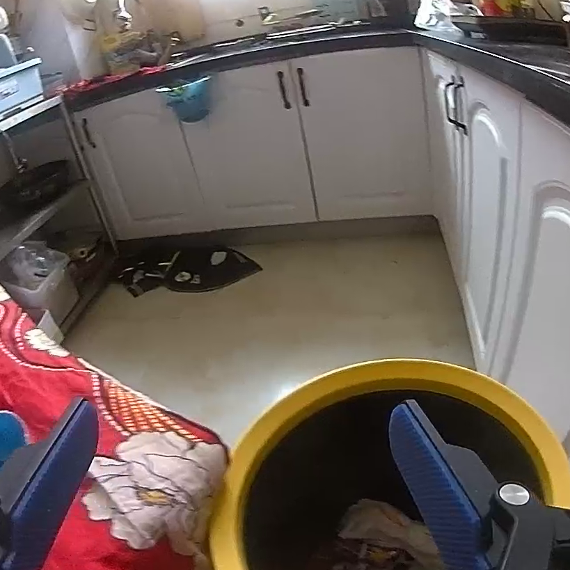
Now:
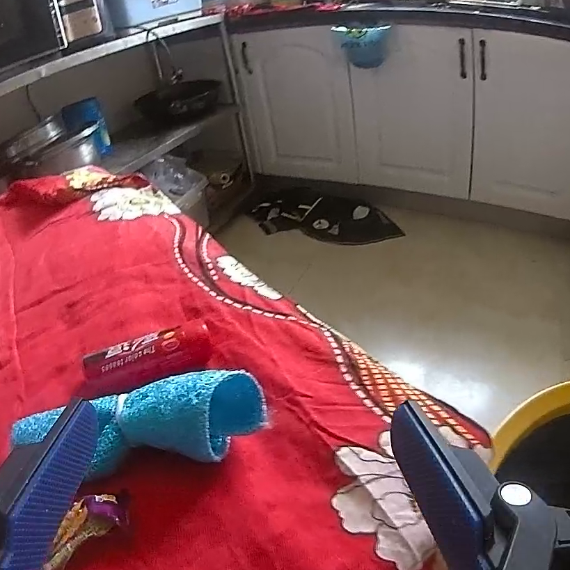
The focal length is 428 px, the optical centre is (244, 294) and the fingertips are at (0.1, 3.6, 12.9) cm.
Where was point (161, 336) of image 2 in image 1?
out of view
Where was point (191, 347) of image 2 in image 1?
out of view
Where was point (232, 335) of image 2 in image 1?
[26, 390]
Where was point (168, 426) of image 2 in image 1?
out of view
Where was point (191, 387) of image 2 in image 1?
out of view
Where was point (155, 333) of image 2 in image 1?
out of view
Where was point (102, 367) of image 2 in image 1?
out of view
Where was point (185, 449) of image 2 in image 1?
out of view
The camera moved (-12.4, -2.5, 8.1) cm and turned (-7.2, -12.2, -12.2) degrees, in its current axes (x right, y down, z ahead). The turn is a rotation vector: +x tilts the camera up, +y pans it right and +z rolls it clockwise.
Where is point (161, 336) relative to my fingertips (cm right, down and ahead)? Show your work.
Same point in image 1: out of view, so can't triangulate
Depth ≈ 29.0 cm
Right of the camera = (x - centre x) * depth / focal length = (161 - 244) * 29.0 / 428 = -5.6 cm
Down from the camera = (y - centre y) * depth / focal length = (336 - 294) * 29.0 / 428 = 2.8 cm
From the fingertips = (right, down, depth) - fingertips = (-5.6, 2.8, 29.0) - (0.1, 3.6, 12.9) = (-5.7, -0.8, 16.1) cm
If I closed now, would that point be between the fingertips? no
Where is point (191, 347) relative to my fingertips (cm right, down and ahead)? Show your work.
Same point in image 1: out of view, so can't triangulate
Depth ≈ 28.9 cm
Right of the camera = (x - centre x) * depth / focal length = (191 - 244) * 28.9 / 428 = -3.6 cm
Down from the camera = (y - centre y) * depth / focal length = (347 - 294) * 28.9 / 428 = 3.6 cm
From the fingertips = (right, down, depth) - fingertips = (-3.6, 3.6, 28.9) - (0.1, 3.6, 12.9) = (-3.7, 0.0, 16.0) cm
If I closed now, would that point be between the fingertips? no
